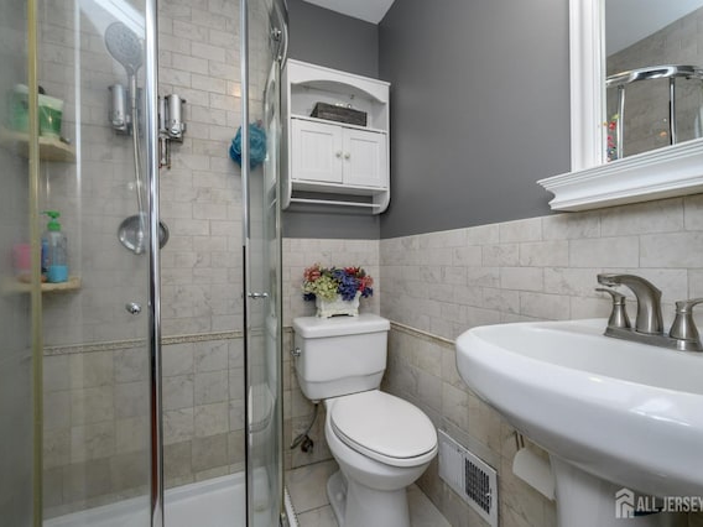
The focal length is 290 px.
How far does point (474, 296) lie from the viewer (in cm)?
115

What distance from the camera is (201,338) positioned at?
1.44 metres

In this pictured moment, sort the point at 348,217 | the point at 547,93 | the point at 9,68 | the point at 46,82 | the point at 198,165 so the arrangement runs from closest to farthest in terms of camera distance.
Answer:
the point at 9,68
the point at 46,82
the point at 547,93
the point at 198,165
the point at 348,217

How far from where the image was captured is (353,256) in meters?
1.75

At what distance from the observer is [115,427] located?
0.91 m

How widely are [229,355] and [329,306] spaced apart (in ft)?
1.83

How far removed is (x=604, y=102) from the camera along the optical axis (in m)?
0.77

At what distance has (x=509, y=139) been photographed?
1014 millimetres

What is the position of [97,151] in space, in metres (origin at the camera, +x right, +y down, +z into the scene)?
(-0.76, -0.33, 0.87)

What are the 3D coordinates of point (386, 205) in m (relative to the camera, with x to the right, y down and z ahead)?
(0.20, -0.33, 1.71)

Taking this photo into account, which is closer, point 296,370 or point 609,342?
point 609,342

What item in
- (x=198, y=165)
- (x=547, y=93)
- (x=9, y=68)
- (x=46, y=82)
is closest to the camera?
(x=9, y=68)

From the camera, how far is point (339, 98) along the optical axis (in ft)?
5.71

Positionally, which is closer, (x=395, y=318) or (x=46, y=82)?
(x=46, y=82)

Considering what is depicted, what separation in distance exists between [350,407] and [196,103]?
1.60 metres

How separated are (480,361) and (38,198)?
0.98 m

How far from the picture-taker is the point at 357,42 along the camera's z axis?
1.76 m

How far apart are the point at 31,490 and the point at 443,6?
6.81 feet

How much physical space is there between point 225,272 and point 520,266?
4.30ft

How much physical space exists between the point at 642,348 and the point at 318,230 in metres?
1.38

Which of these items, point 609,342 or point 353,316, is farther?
point 353,316

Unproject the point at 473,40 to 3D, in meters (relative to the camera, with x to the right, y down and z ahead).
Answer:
(0.47, -0.87, 1.15)

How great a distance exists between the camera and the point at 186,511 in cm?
131
